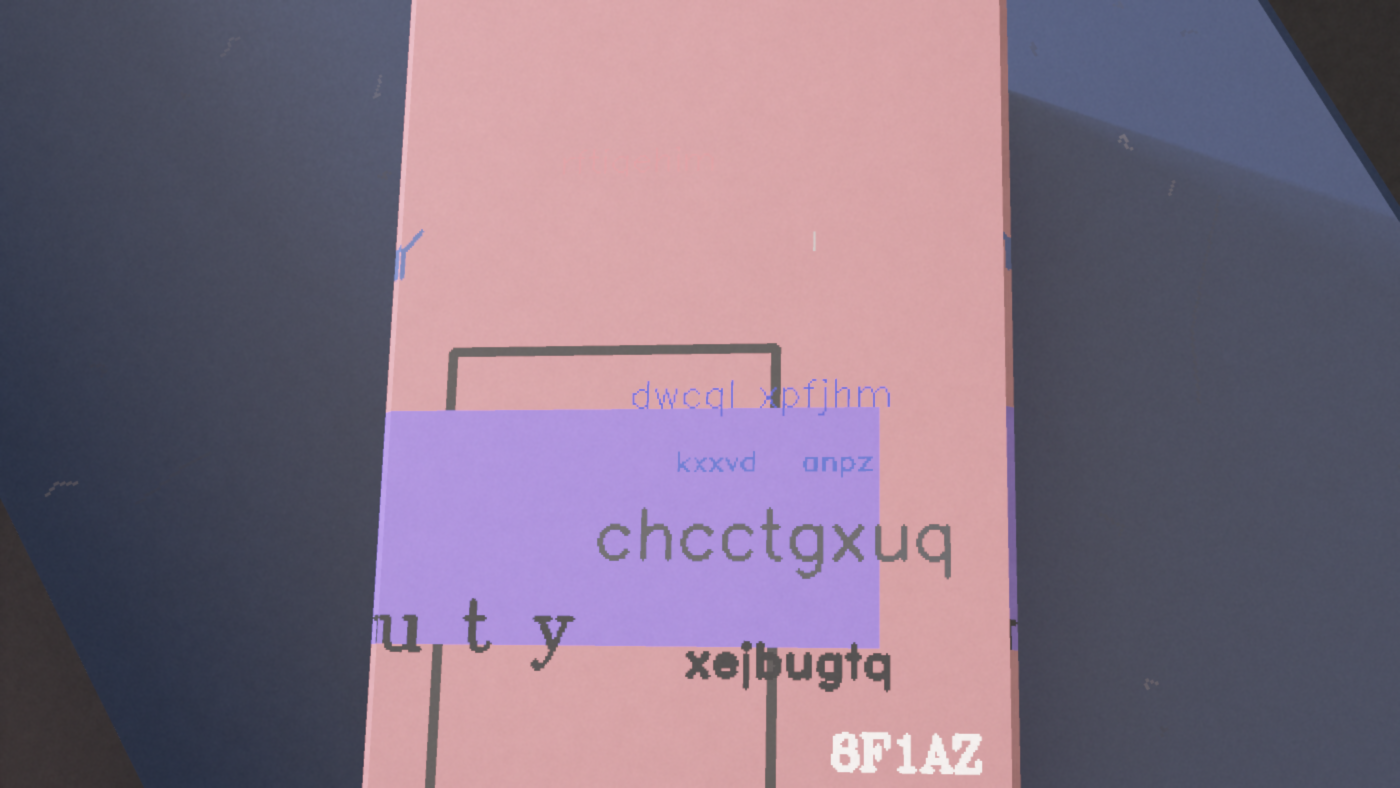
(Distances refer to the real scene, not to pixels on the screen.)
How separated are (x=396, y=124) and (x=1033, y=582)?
0.120 m

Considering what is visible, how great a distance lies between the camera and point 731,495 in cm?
18.1

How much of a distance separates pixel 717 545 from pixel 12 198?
161mm

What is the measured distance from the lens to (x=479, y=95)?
0.195m

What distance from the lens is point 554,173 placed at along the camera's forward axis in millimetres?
192

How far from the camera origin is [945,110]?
0.187 meters

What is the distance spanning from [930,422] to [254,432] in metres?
0.129

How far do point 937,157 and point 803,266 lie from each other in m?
0.018

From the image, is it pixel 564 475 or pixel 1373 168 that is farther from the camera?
pixel 1373 168

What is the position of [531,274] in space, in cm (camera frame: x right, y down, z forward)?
(-1.8, -1.3, 19.0)

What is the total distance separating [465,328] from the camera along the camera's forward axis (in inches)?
7.45

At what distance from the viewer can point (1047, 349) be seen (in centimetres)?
25.9

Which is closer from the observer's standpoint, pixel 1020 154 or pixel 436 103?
pixel 436 103

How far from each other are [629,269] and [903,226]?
2.9cm

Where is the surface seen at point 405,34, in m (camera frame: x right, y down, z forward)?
(-0.046, -0.057, 0.285)

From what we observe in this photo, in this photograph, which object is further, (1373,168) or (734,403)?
(1373,168)

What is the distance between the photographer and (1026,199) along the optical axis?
26.5cm

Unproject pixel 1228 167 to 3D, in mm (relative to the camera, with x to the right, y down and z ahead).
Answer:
(77, -33, 261)

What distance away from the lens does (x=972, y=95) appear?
18.7cm

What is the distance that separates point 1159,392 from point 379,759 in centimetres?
12.8

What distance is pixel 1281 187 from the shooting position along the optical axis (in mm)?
260
